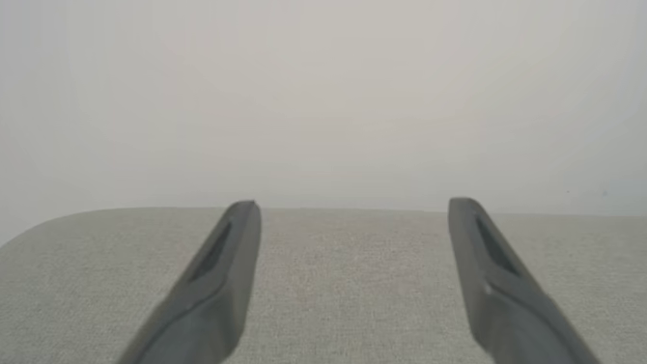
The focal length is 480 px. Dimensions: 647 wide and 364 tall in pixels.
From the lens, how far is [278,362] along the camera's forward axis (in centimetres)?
33.2

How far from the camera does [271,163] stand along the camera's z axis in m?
0.715

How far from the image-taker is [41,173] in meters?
0.739

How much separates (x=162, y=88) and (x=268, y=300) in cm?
39.5

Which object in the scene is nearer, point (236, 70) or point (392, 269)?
point (392, 269)

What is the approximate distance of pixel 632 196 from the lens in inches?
29.56

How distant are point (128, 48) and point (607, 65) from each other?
2.197 feet

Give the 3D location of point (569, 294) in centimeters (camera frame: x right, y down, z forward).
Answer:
(20.1, 9.3, 38.7)

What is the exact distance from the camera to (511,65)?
648mm

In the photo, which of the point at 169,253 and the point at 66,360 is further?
the point at 169,253

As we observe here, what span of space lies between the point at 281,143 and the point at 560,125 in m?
0.418

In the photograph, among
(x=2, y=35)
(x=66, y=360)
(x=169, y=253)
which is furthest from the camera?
(x=2, y=35)

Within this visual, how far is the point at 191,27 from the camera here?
625mm

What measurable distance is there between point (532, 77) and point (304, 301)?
1.574 feet

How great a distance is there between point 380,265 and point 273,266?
0.095 meters

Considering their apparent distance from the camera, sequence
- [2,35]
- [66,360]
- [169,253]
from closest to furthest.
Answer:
1. [66,360]
2. [169,253]
3. [2,35]

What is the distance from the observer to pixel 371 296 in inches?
15.37

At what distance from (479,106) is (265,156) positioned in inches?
12.66

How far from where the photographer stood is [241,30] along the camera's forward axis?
62.5cm

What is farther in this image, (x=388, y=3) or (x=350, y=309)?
(x=388, y=3)

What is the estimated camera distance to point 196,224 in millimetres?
532

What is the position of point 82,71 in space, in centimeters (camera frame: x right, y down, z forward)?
(-32.7, -15.0, 65.9)

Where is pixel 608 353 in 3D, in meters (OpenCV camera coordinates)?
(0.197, 0.120, 0.327)
